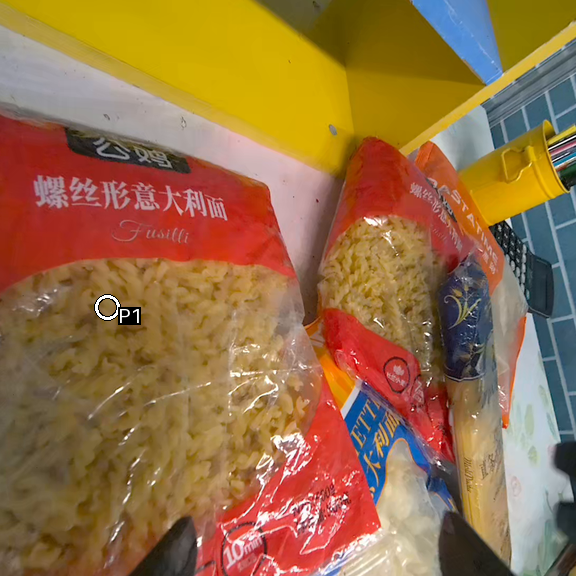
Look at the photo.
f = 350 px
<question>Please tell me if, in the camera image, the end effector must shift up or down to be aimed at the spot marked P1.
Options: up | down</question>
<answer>up</answer>
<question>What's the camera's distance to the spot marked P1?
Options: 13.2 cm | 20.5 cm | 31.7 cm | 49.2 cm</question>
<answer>13.2 cm</answer>
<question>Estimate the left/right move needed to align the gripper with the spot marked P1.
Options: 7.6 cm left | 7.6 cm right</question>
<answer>7.6 cm left</answer>
